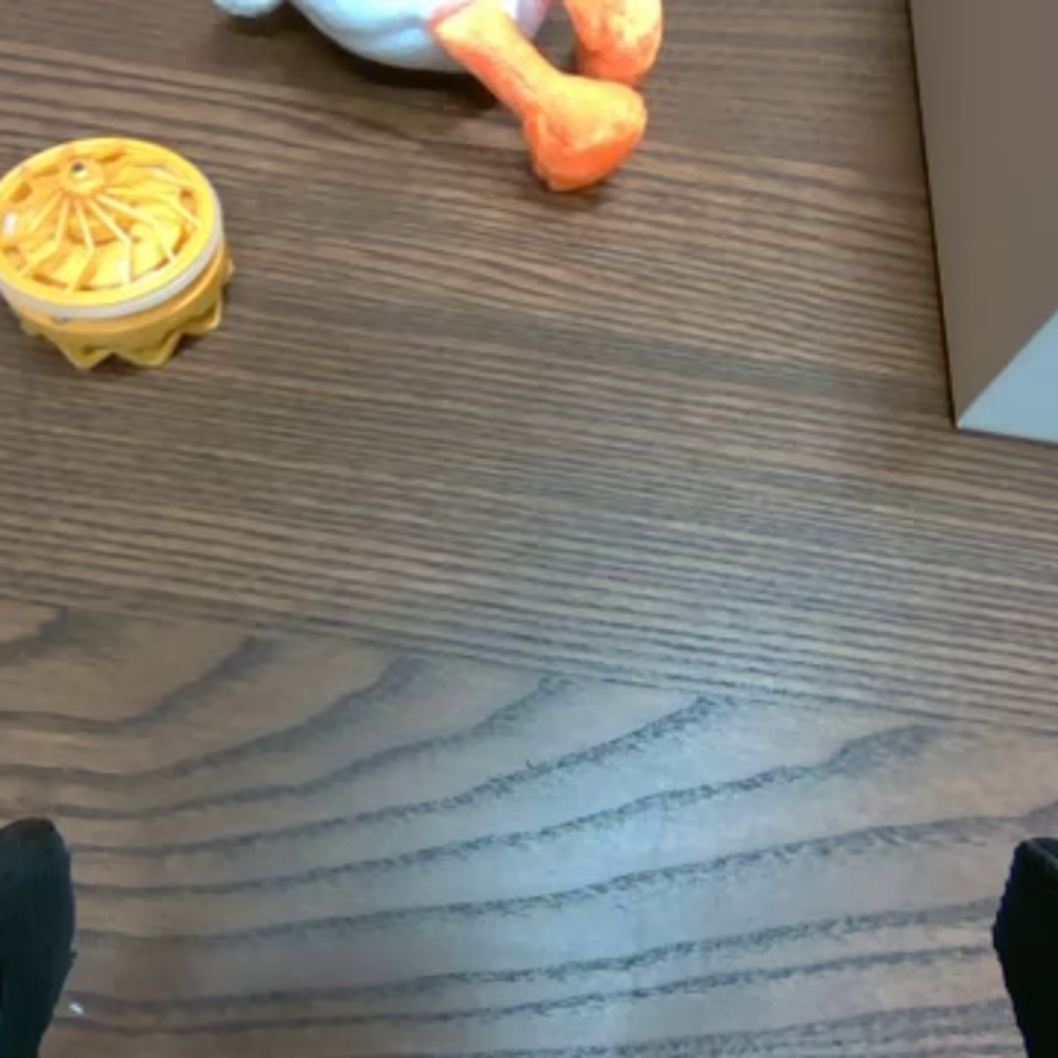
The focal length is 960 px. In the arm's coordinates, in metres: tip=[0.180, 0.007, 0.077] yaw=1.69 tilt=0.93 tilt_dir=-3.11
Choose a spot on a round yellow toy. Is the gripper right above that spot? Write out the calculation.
Round yellow toy: pixel (104, 251)
Where the gripper would land: (475, 934)
Error right in the image ≈ -0.086 m
Error up in the image ≈ 0.130 m
Image right, in the arm's axes = (cos(yaw), sin(yaw)) = (cos(1.69), sin(1.69)) = (-0.119, 0.993)
Image up, in the arm's axes = (-sin(yaw), cos(yaw)) = (-0.993, -0.119)
Move = error right × image right + error up × image up = -0.086 × (-0.119, 0.993) + 0.130 × (-0.993, -0.119) = (-0.119, -0.101) m
Target = tip + move = (0.180, 0.007) + (-0.119, -0.101) = (0.061, -0.094) m
Distance to move = √((-0.119)² + (-0.101)²) = 0.156 m
Lined up (within 0.02 m)? 0.156 ≥ 0.02, so no
